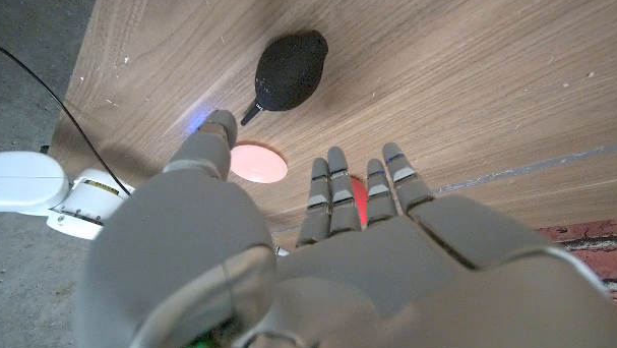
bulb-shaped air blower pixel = [291, 68]
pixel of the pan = pan not visible
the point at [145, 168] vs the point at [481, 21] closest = the point at [481, 21]
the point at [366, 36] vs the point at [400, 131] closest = the point at [366, 36]
